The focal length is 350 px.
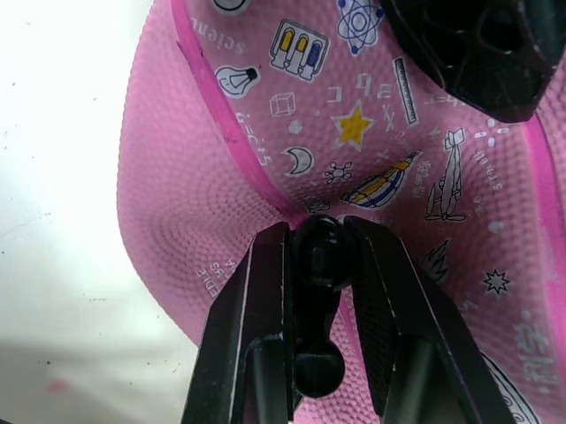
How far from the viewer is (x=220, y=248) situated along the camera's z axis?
0.340 ft

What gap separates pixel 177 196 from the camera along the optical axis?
93 millimetres

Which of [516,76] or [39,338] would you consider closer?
[516,76]

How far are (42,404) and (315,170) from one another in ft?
0.432

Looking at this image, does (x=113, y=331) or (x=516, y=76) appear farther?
(x=113, y=331)

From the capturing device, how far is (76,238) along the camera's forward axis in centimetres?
12.7

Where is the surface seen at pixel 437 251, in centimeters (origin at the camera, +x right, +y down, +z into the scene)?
(3.9, 1.1, 8.8)

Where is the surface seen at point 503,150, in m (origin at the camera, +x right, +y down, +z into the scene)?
(0.049, -0.013, 0.077)

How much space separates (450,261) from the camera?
8.4 centimetres

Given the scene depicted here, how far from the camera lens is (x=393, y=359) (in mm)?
60

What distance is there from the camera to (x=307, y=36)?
0.071m

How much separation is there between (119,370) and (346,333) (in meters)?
0.092

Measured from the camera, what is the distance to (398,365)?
6.0 cm

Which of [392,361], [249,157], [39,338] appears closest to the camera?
[392,361]

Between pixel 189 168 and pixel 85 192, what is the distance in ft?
0.213

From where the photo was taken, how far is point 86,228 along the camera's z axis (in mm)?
128

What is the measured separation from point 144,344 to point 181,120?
0.319ft

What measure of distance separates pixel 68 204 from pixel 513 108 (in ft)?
0.459

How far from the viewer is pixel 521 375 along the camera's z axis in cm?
7.3

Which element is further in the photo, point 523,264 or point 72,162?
point 72,162

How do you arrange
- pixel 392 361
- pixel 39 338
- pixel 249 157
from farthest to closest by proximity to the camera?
pixel 39 338
pixel 249 157
pixel 392 361

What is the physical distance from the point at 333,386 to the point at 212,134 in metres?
0.067

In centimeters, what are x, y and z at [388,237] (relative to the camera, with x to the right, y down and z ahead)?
(2.4, 0.7, 8.1)
